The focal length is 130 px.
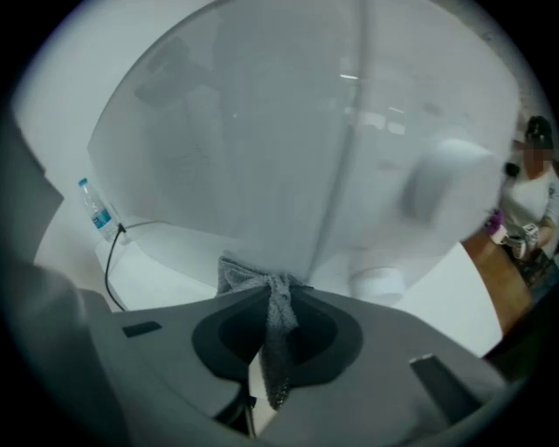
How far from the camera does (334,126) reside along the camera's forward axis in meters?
0.07

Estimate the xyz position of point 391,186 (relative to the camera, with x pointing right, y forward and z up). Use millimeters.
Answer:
(87, 84, 27)

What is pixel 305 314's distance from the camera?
76 mm

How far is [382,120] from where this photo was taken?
61mm

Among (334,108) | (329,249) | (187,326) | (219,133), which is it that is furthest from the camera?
(329,249)

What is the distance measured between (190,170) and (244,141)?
2.27 inches

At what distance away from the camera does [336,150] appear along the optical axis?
80 millimetres

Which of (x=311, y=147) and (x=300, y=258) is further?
(x=300, y=258)

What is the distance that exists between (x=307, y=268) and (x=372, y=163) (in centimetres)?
11.4

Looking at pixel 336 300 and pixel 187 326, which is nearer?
pixel 187 326

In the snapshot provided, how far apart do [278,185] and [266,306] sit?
95mm

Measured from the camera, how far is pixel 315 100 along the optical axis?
6.4cm

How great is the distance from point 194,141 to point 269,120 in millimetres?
68

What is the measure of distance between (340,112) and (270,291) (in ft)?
0.45

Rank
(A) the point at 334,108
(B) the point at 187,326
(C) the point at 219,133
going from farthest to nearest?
(C) the point at 219,133, (A) the point at 334,108, (B) the point at 187,326

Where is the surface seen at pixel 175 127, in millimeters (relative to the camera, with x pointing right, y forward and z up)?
(-94, 84, 85)

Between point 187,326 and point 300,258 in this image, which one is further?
point 300,258

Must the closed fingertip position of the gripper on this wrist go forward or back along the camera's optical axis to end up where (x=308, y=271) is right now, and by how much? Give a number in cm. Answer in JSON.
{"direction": "forward", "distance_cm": 2.7}

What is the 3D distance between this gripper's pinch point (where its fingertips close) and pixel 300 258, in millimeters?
39

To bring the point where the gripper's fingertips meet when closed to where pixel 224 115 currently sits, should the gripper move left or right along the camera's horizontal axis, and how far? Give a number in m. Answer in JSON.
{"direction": "left", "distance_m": 0.034}

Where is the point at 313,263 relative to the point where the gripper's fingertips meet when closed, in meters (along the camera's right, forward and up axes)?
(0.041, 0.025, 0.009)

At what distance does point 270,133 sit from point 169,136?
99 millimetres

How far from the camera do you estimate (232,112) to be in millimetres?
76

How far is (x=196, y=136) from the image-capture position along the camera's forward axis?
3.47 inches

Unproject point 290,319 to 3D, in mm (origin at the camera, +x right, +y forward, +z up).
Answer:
(8, 86, -73)

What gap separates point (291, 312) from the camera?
8.8 cm

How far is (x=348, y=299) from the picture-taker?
0.07 m
